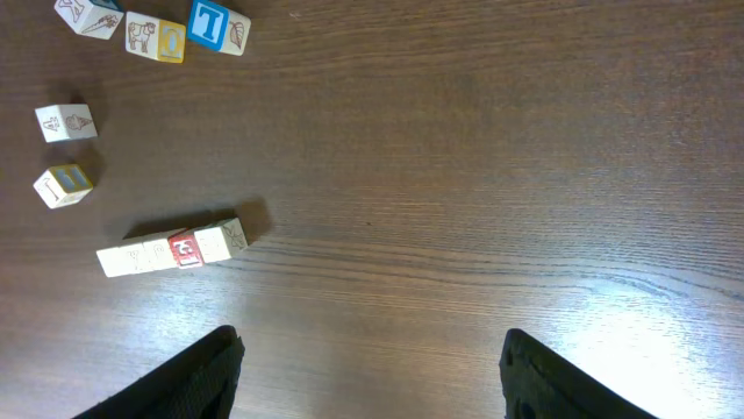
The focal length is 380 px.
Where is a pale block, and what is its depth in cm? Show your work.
Pixel: (65, 120)
Opposite edges: (64, 105), (67, 138)
Span in the image = sqrt((67 - 64)**2 + (138 - 105)**2) = 33 px
True span ~ 3.0 cm
Distance = focal length * true span / span in the image = 380 * 3.0 / 33 = 34.5 cm
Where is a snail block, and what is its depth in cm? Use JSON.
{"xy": [217, 25], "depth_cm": 27.5}
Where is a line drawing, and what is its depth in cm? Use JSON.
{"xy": [141, 30], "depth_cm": 29.2}
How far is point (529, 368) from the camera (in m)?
0.079
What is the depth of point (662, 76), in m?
0.243
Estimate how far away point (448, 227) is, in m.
0.305
